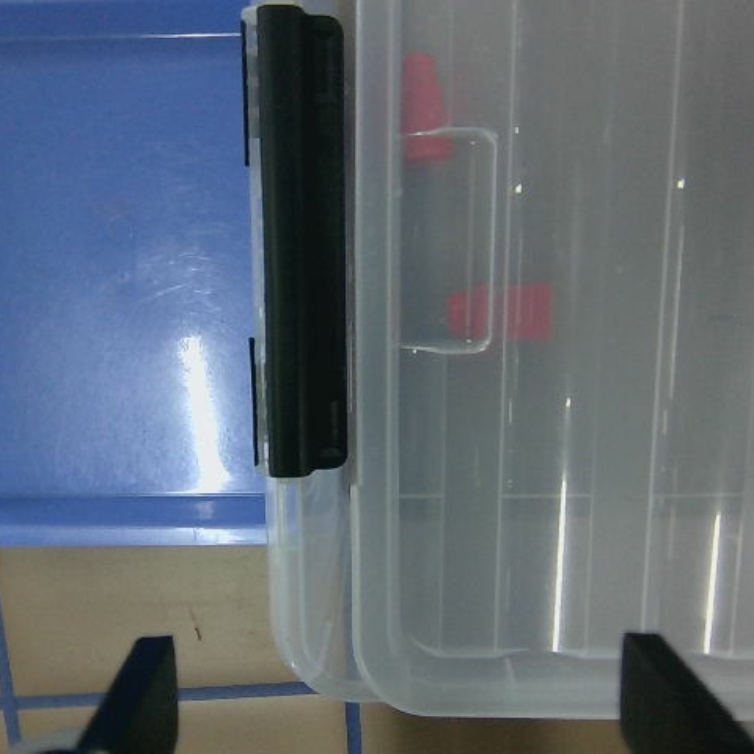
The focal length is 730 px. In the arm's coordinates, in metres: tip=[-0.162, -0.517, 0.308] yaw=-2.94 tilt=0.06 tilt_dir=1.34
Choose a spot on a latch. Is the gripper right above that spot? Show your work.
Latch: at (303, 236)
Where the gripper would land: (377, 394)
Gap right in the picture ≈ -0.031 m
Gap up in the picture ≈ 0.093 m
Picture right, in the arm's axes = (cos(yaw), sin(yaw)) = (cos(-2.94), sin(-2.94)) = (-0.980, -0.200)
Picture up, in the arm's axes = (-sin(yaw), cos(yaw)) = (0.200, -0.980)
Move = gap right · picture right + gap up · picture up = -0.031 · (-0.980, -0.200) + 0.093 · (0.200, -0.980) = (0.049, -0.085) m
Target = tip + move = (-0.162, -0.517) + (0.049, -0.085) = (-0.113, -0.602) m
Length of the move = √(0.049² + (-0.085)²) = 0.098 m
Lined up (within 0.02 m)? 0.098 ≥ 0.02, so no
